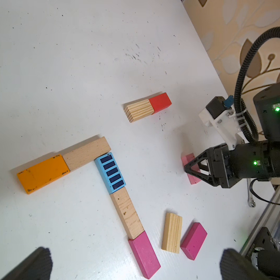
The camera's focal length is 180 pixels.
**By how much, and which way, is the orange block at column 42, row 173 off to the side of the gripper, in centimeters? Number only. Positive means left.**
12.5

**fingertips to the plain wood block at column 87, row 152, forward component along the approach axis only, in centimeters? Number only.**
18.3

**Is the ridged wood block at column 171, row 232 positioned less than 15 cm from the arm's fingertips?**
no

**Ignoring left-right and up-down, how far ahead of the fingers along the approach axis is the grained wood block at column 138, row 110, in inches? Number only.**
11.2

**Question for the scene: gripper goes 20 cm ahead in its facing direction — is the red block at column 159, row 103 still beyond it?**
yes

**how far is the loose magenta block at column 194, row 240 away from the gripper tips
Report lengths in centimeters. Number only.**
27.4

